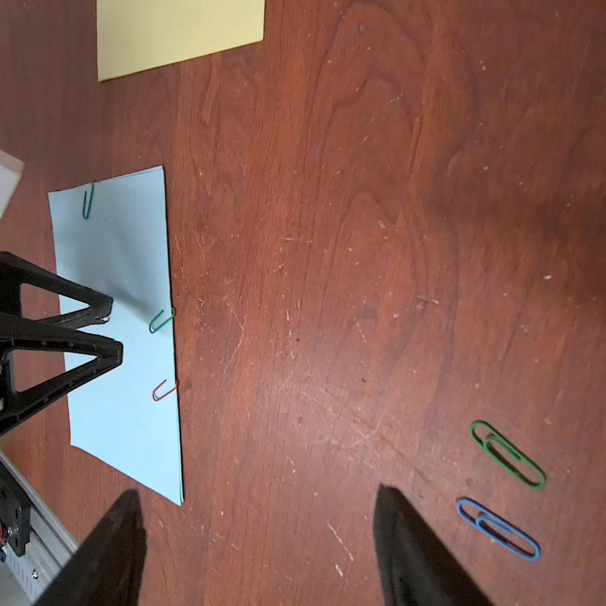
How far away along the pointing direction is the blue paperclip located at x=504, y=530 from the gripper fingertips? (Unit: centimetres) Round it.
4 cm forward.
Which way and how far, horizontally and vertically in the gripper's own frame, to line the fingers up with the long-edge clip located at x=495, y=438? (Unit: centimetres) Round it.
You'd move 9 cm right and 3 cm down.
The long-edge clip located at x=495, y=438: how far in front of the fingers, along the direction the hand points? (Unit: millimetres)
The long-edge clip located at x=495, y=438: 50 mm.
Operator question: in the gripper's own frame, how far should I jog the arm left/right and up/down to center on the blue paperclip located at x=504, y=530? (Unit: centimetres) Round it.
It's 9 cm right and 6 cm down.
